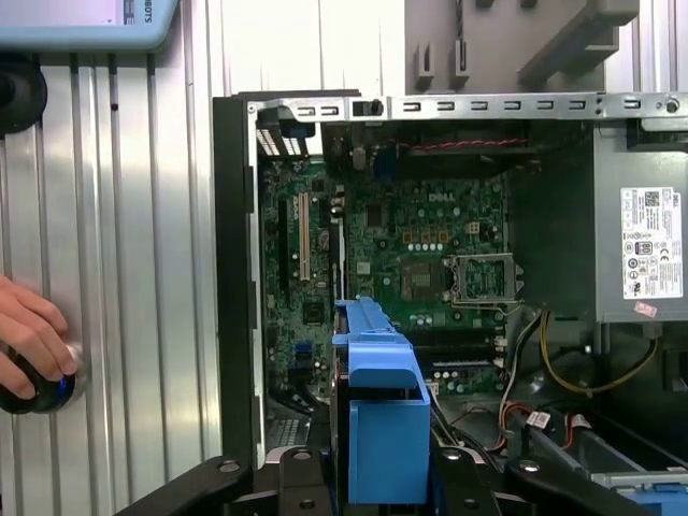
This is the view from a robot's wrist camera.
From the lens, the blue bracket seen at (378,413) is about 11.1 cm away.
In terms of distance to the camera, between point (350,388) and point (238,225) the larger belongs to point (238,225).
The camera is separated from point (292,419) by 43.4 cm.
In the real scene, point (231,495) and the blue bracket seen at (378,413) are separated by 4.1 cm, point to point.
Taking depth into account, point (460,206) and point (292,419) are 27.6 cm apart.
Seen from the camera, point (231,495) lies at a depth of 10.1 cm.
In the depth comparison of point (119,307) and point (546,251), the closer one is point (546,251).
